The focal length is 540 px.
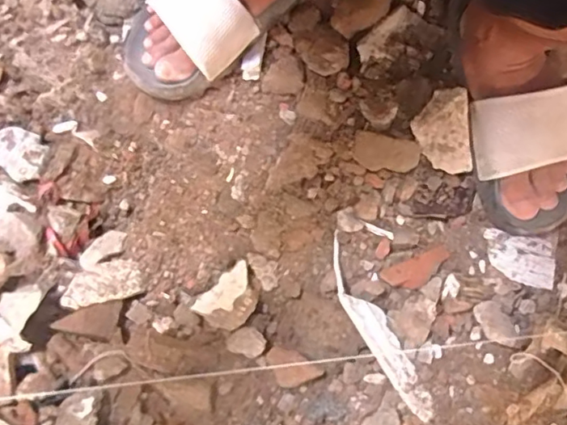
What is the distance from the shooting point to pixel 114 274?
19.76 inches

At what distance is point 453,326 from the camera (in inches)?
19.43

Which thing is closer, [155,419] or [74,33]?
[155,419]

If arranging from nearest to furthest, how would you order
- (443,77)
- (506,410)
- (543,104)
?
1. (506,410)
2. (543,104)
3. (443,77)

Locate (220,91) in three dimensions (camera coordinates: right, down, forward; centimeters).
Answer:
(-6.7, -12.9, 57.3)

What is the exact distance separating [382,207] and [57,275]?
316 millimetres

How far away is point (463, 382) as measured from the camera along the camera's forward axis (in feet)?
1.540

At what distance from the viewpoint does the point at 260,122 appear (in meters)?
0.562

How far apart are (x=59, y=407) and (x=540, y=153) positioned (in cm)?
48.8

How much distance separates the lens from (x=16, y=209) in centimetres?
52.5

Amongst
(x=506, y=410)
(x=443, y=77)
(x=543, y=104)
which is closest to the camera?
(x=506, y=410)

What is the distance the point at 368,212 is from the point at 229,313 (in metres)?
0.168

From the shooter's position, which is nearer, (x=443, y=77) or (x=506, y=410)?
(x=506, y=410)

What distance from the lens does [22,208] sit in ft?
1.733

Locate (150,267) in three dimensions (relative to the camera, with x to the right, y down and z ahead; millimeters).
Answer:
(-127, 52, 513)

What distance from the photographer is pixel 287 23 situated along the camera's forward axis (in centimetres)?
59.9

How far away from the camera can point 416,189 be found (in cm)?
54.3

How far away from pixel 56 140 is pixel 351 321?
13.46 inches

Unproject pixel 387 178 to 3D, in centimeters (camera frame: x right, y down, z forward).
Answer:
(10.5, -3.4, 54.0)

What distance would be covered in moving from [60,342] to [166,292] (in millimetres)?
100

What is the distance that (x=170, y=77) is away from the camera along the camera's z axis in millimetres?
541

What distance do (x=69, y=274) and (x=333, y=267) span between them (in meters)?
0.247

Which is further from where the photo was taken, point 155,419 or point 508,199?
point 508,199
